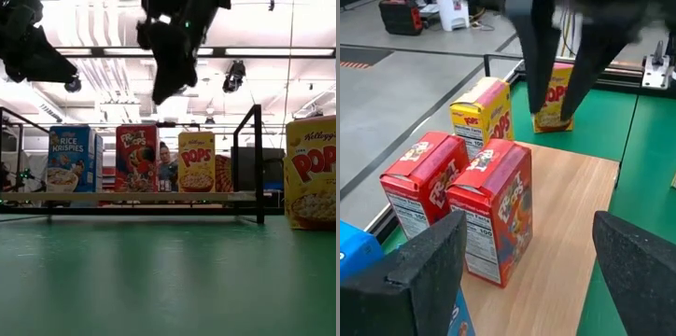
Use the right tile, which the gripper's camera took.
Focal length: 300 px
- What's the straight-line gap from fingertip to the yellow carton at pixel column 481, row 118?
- around 224mm
